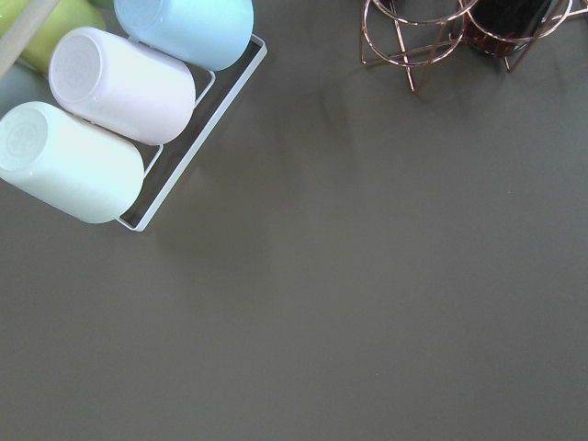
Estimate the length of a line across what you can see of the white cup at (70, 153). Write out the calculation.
Real size ≈ 6.4 cm
Opposite edges: (47, 203), (86, 122)
Apparent size = √((86 - 47)² + (203 - 122)²) = 90 px
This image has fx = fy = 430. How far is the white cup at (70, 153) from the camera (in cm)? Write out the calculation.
Depth = focal length · real size / apparent size = 430 · 6.4 / 90 = 30.6 cm
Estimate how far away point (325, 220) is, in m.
0.406
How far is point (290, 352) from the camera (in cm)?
39.2
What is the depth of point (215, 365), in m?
0.399
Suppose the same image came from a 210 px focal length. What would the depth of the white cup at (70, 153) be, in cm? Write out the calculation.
Depth = focal length · real size / apparent size = 210 · 6.4 / 90 = 14.9 cm
